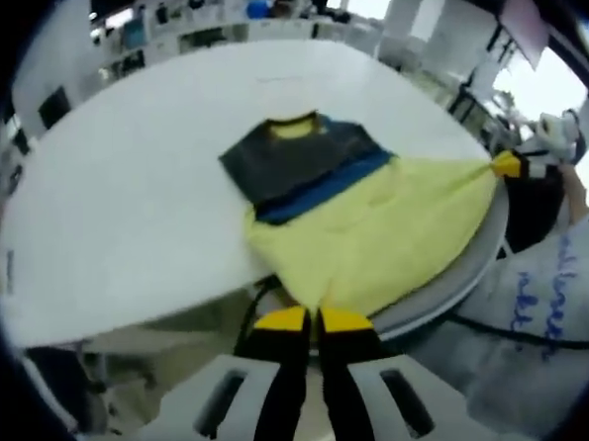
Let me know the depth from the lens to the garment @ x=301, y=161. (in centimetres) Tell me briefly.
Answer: I'd say 37.5 centimetres.
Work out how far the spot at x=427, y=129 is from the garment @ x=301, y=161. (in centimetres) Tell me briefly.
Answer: Approximately 46.9 centimetres.
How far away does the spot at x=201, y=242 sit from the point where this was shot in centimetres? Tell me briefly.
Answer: Roughly 29.2 centimetres.
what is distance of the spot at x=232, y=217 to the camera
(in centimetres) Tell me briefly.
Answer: Depth: 31.6 centimetres.
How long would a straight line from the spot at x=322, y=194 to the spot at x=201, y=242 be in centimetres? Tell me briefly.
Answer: About 20.7 centimetres apart.
